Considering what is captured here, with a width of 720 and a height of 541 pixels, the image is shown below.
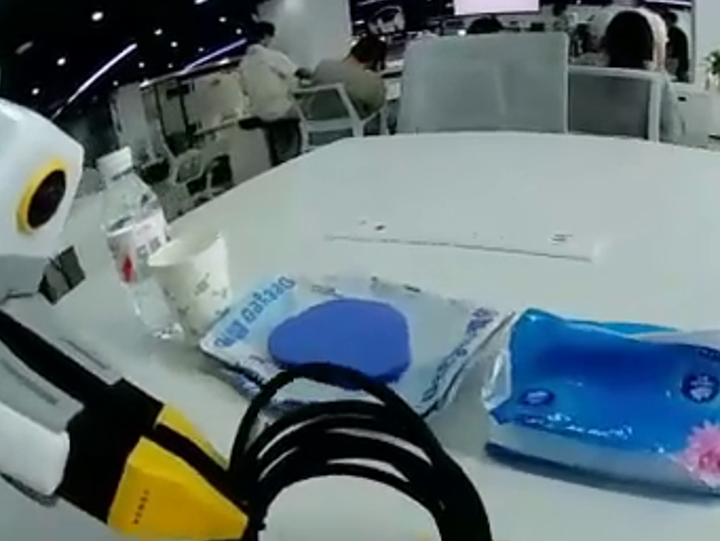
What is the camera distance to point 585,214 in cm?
46.8

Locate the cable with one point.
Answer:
[366, 434]

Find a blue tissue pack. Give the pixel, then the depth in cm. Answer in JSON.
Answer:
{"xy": [619, 392], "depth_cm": 19.1}

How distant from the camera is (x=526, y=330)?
0.727 feet

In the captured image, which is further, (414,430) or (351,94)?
(351,94)

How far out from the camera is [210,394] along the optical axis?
319 mm

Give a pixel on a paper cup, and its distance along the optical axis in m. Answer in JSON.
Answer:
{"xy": [193, 280], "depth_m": 0.341}

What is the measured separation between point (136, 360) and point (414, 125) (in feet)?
3.40

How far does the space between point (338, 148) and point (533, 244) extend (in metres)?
0.77

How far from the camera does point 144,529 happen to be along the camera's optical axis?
4.58 inches

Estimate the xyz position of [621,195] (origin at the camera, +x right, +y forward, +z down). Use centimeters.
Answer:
(33.4, 50.9, -11.1)

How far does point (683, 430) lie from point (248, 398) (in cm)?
27.4

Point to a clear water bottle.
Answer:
[134, 244]

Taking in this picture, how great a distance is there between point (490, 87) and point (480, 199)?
2.296ft

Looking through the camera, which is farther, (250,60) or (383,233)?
(250,60)

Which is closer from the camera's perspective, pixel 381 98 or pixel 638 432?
pixel 638 432

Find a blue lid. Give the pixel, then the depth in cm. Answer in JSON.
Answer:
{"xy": [345, 339], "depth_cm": 30.8}

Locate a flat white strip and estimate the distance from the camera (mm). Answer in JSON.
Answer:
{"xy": [471, 237], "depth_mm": 456}

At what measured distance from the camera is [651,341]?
0.19m

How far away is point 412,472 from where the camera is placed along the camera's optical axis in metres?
0.13

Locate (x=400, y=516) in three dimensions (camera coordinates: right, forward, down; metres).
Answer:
(0.015, 0.192, 0.118)

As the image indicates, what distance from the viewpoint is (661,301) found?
29.4 cm

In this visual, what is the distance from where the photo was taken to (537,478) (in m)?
0.19
